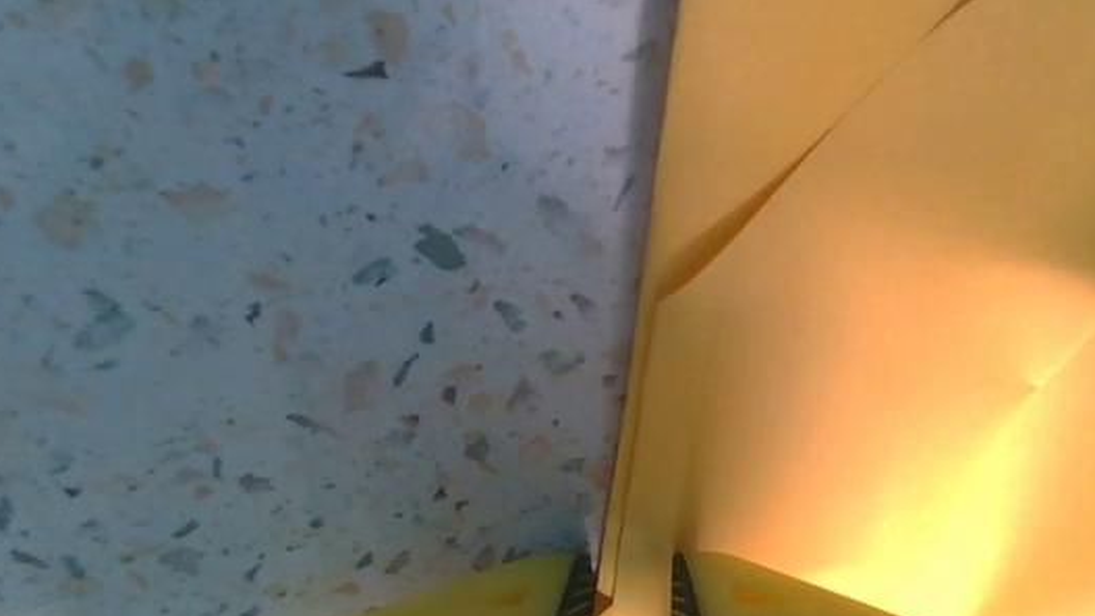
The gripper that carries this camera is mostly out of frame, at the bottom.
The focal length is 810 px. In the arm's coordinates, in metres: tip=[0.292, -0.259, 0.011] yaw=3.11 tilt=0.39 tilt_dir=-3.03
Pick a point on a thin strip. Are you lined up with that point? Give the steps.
Thin strip: at (625, 596)
Spot straight below the gripper: (628, 590)
Offset right in the image ≈ -0.001 m
Offset up in the image ≈ -0.001 m
Image right, in the arm's axes = (cos(yaw), sin(yaw)) = (cos(3.11), sin(3.11)) = (-1.000, 0.032)
Image up, in the arm's axes = (-sin(yaw), cos(yaw)) = (-0.032, -1.000)
Move = offset right * image right + offset up * image up = -0.001 * (-1.000, 0.032) + (-0.001) * (-0.032, -1.000) = (0.001, 0.001) m
New position = tip + move = (0.292, -0.259) + (0.001, 0.001) = (0.293, -0.258) m
Distance to move = sqrt(0.001^2 + 0.001^2) = 0.001 m
Lined up (within 0.02 m)? 0.001 < 0.02, so yes
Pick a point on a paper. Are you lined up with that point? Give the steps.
Paper: at (932, 316)
Spot straight below the gripper: (628, 590)
Offset right in the image ≈ 0.034 m
Offset up in the image ≈ 0.031 m
Image right, in the arm's axes = (cos(yaw), sin(yaw)) = (cos(3.11), sin(3.11)) = (-1.000, 0.032)
Image up, in the arm's axes = (-sin(yaw), cos(yaw)) = (-0.032, -1.000)
Move = offset right * image right + offset up * image up = 0.034 * (-1.000, 0.032) + 0.031 * (-0.032, -1.000) = (-0.035, -0.030) m
New position = tip + move = (0.292, -0.259) + (-0.035, -0.030) = (0.257, -0.289) m
Distance to move = sqrt((-0.035)^2 + (-0.030)^2) = 0.046 m
Lined up (within 0.02 m)? 0.046 >= 0.02, so no
